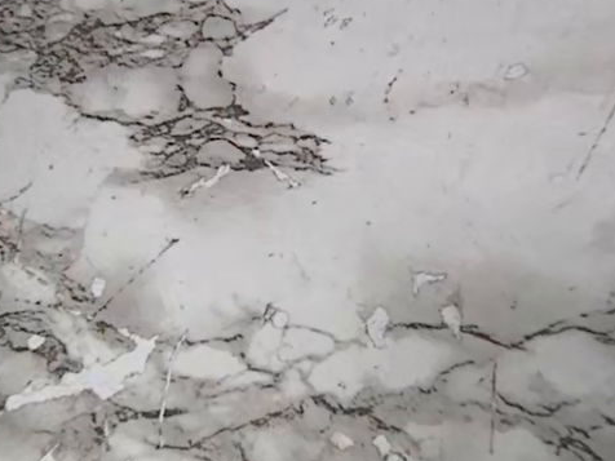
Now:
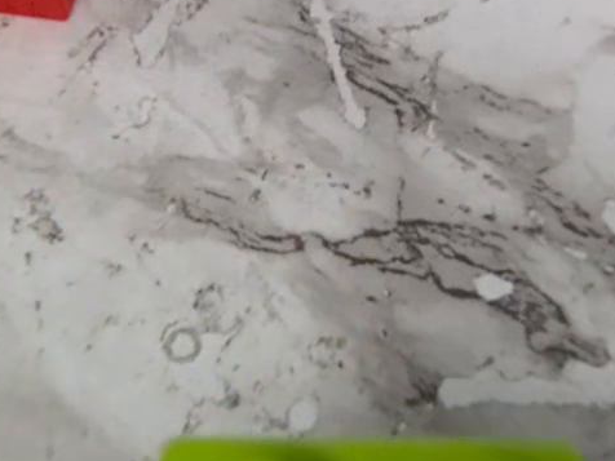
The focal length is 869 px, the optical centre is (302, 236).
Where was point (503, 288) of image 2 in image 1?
[39, 341]
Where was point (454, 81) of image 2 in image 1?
[30, 226]
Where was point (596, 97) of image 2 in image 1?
[97, 216]
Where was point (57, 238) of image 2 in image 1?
out of view
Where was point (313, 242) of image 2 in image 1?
out of view
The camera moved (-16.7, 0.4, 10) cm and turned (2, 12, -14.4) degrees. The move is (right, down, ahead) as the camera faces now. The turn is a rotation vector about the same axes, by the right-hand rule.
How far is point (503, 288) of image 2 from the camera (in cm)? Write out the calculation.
Same point in image 1: (39, 341)
Lens distortion: small, but non-square pixels can throw off triangulation
Estimated depth ≈ 13.6 cm
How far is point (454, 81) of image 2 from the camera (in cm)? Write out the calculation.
Same point in image 1: (30, 226)
Lens distortion: small, but non-square pixels can throw off triangulation
Estimated depth ≈ 15.5 cm
